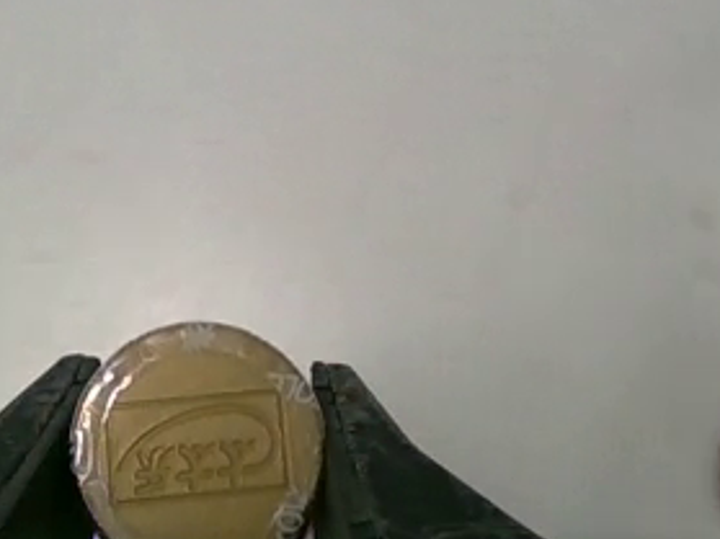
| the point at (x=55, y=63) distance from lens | 30.7 centimeters |
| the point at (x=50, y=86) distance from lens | 30.5 centimeters |
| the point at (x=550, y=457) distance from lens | 28.9 centimeters |
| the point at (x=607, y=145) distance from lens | 30.9 centimeters |
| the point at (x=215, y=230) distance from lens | 29.8 centimeters |
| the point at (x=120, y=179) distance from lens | 30.0 centimeters |
